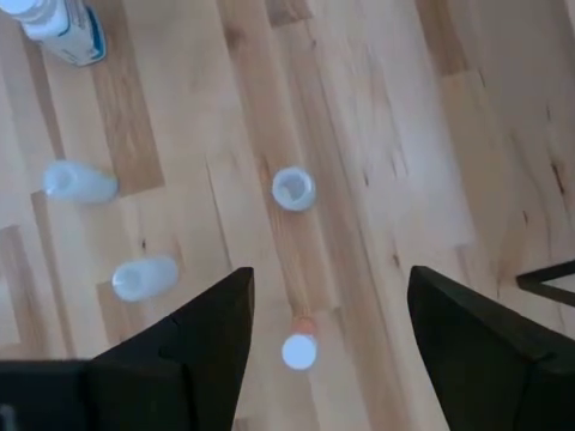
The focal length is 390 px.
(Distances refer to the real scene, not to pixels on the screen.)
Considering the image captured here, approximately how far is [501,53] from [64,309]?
0.470 m

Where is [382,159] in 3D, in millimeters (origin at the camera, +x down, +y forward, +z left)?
(-50, 350, -86)

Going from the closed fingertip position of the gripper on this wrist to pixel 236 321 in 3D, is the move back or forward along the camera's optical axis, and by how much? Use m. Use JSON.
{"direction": "back", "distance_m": 0.024}

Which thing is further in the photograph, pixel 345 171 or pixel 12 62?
pixel 12 62

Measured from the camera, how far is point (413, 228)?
34.5 centimetres

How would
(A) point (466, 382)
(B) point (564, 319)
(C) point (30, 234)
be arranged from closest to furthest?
(A) point (466, 382)
(B) point (564, 319)
(C) point (30, 234)

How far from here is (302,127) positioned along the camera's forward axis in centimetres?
35.8

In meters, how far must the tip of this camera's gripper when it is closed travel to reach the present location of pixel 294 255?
0.247

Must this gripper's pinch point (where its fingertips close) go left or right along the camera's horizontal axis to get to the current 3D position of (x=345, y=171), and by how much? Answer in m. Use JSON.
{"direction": "right", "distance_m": 0.040}

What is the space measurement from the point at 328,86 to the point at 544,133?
195mm

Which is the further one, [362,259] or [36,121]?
[36,121]

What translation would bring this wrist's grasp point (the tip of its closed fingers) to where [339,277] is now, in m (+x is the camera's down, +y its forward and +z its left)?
(0.036, 0.242, -0.034)

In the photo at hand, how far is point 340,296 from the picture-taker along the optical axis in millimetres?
350

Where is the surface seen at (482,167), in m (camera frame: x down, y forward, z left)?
(-0.043, 0.340, -0.172)

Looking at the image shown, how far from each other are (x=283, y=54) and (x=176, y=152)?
0.444 feet

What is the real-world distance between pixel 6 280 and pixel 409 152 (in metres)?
0.404

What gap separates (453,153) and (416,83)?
0.072m

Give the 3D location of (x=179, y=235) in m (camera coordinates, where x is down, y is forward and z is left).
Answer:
(0.019, 0.367, 0.101)

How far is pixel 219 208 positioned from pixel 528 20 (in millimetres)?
325

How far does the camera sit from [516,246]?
33.5 centimetres

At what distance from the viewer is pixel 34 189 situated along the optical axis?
38.3 cm

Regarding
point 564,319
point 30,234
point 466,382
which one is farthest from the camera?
point 30,234

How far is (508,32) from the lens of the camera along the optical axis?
341 millimetres

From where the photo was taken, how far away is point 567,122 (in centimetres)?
33.4

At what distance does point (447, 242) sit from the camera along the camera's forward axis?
34.2cm

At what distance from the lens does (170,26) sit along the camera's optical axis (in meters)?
0.374
